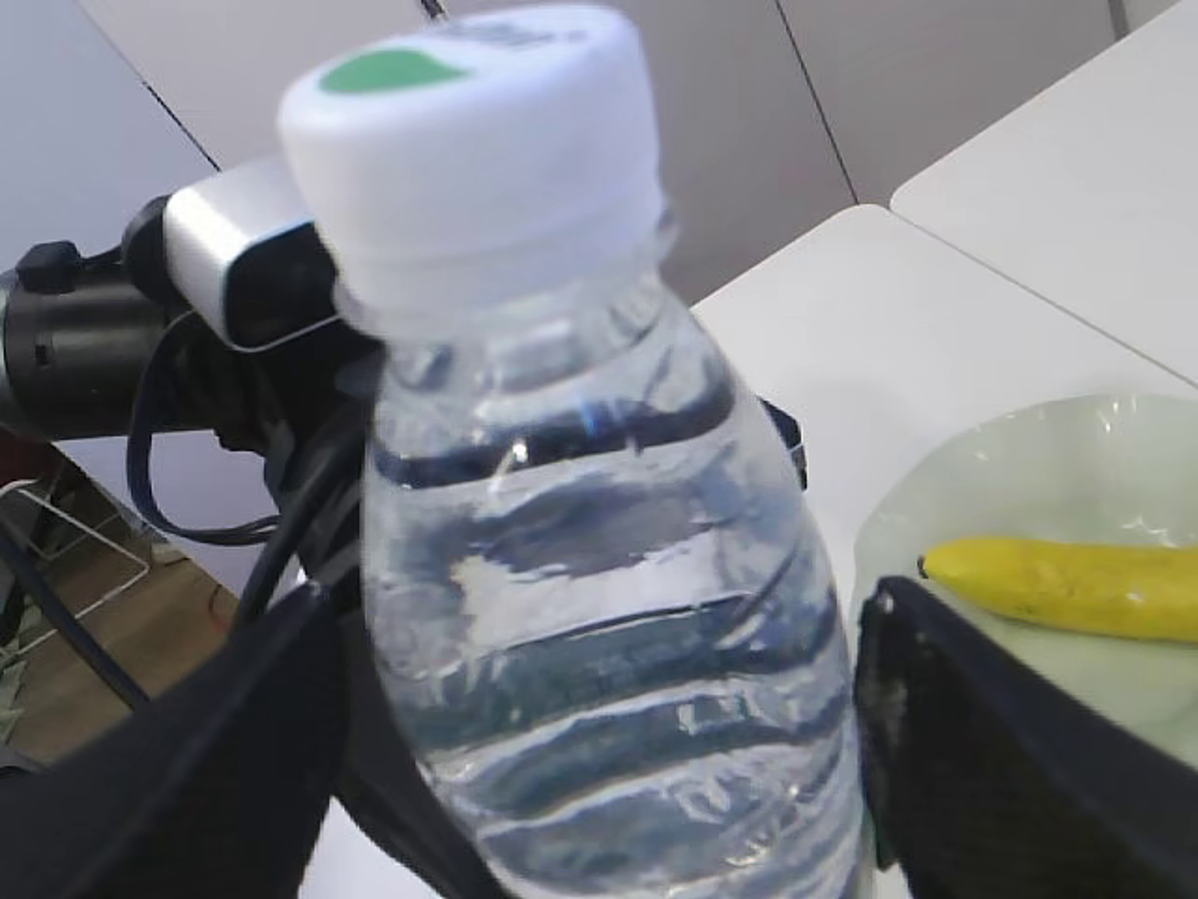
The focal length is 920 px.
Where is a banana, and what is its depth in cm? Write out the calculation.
Location: (1116, 590)
Endpoints: (1057, 625), (1061, 543)
Apparent size = √((1061 − 1057)² + (625 − 543)²) = 82 px
True size ≈ 3.9 cm
Depth = focal length × true size ÷ apparent size = 920 × 3.9 ÷ 82 = 43.8 cm
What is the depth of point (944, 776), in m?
0.09
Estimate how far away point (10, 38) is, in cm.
112.8
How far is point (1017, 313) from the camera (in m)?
0.63
